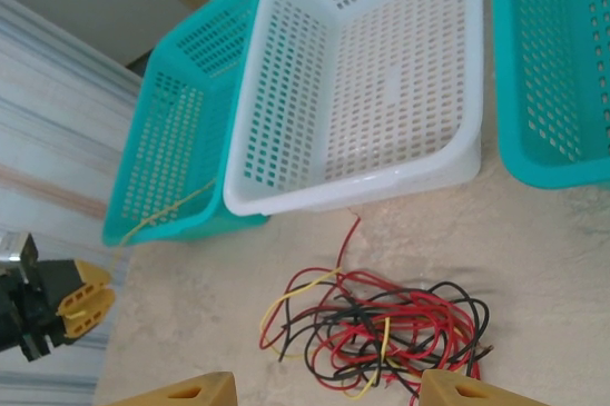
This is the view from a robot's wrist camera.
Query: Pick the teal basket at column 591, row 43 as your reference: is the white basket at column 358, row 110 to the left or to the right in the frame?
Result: left
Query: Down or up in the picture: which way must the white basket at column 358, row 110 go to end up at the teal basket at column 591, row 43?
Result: up
